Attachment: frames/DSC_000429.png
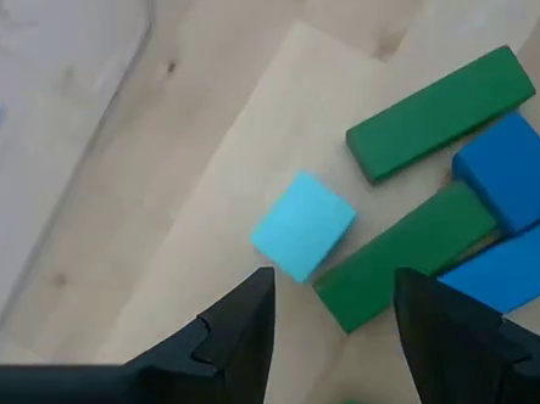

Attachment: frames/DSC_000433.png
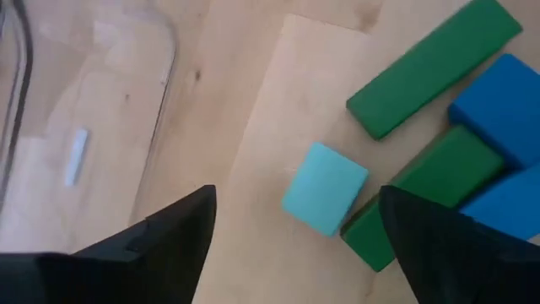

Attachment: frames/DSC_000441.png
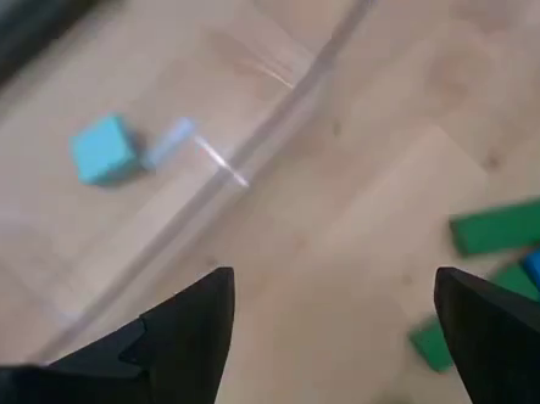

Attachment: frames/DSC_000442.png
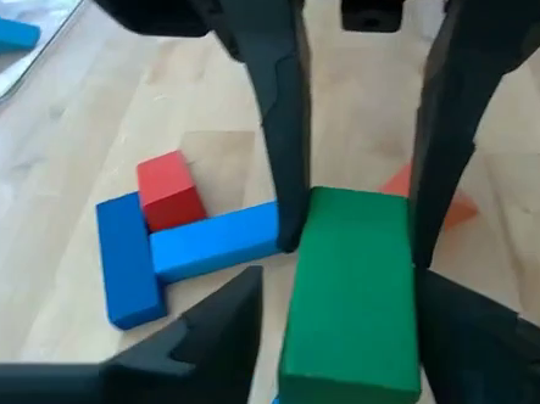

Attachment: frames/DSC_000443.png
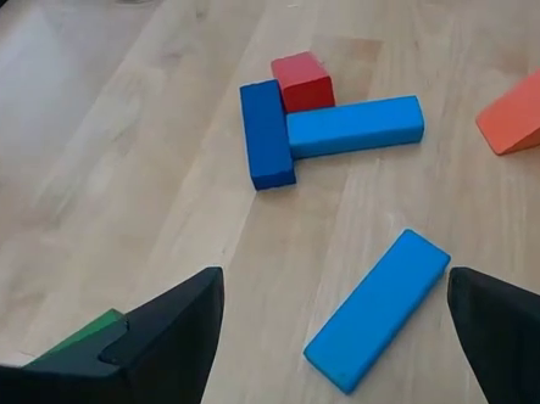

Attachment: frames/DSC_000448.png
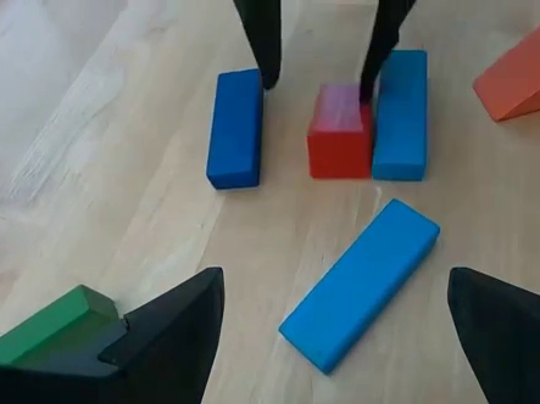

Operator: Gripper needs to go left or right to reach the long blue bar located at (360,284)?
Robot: right
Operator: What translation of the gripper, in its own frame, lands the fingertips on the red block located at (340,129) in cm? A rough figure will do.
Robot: 1cm right, 3cm up, 9cm forward
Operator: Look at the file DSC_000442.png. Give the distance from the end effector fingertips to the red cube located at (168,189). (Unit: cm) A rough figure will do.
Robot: roughly 13cm
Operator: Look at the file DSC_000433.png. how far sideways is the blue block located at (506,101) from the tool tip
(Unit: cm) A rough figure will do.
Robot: 9cm right
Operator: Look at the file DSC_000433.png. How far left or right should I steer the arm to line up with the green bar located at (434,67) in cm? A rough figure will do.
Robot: 6cm right
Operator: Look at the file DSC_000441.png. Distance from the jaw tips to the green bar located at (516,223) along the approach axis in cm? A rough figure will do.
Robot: roughly 12cm
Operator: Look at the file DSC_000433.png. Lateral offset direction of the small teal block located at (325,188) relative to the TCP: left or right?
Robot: right
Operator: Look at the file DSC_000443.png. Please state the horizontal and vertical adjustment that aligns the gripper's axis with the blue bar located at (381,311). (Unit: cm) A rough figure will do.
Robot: 3cm right, 4cm down
